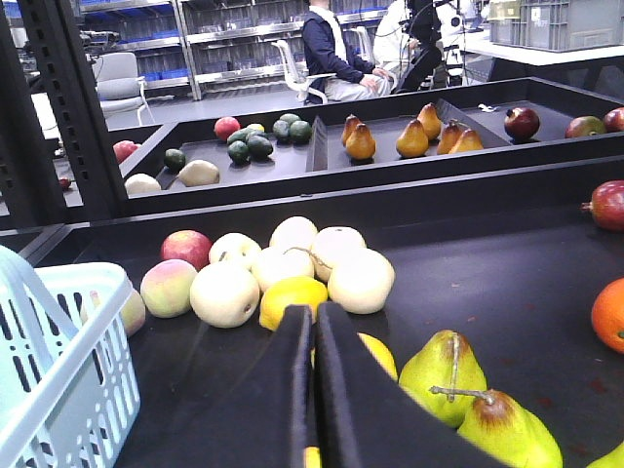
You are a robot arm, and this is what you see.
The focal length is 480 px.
(1) depth from camera for the point at [460, 168]
Reply in plain English.
Solution: It's roughly 909 mm from the lens.
(2) How far off is the point at [149, 185] from the point at [353, 420]? Reply in plain English.
Solution: 999 mm or so.
(3) Check whether the point at [229, 324] lies at a greater depth than the point at [564, 171].
Solution: No.
(4) Distance, the point at [564, 171] to the point at [111, 400]? Reply in plain English.
Solution: About 737 mm, straight-line.
(5) What's the straight distance from the point at [409, 235] over to the point at [229, 324]? Reply in plain English.
Solution: Around 342 mm.
(6) What's the distance from my viewpoint to the point at [353, 420]? Reply in plain English.
Solution: The depth is 70 mm.
(7) Which has more distance from the camera: the point at [149, 185] or the point at [111, 400]? Reply in plain English.
Solution: Farther: the point at [149, 185]
